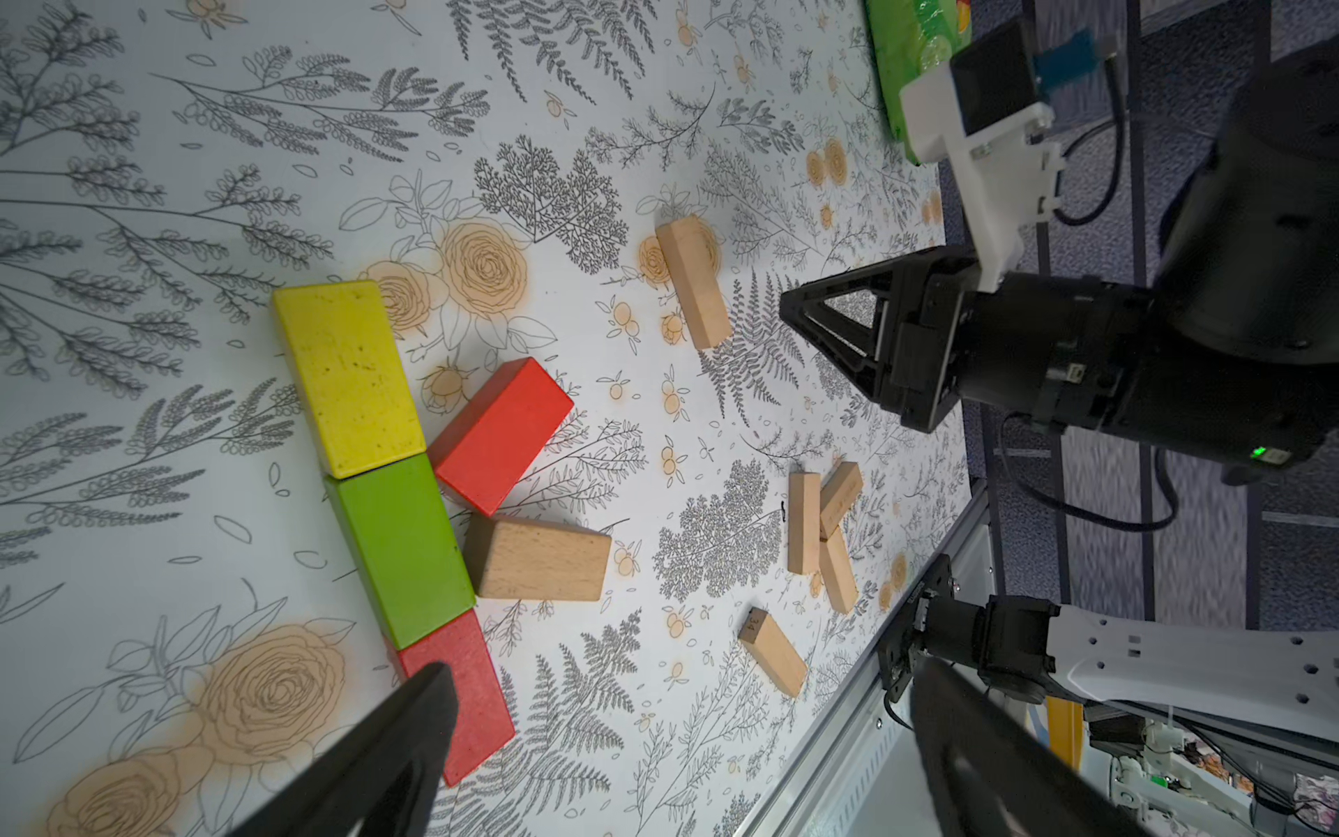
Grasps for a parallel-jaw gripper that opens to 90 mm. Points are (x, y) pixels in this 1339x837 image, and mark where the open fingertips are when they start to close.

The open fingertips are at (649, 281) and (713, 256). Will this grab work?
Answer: Yes

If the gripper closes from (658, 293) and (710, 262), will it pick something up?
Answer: Yes

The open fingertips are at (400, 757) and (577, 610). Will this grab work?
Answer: No

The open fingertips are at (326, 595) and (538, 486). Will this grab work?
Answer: Yes

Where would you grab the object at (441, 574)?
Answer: [[320, 583], [534, 476]]

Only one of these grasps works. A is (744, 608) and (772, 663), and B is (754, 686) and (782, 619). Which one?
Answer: B

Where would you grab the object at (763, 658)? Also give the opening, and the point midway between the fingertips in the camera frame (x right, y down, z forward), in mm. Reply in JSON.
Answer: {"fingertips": [[756, 684], [783, 624]], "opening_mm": 46, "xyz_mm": [72, 169, 356]}

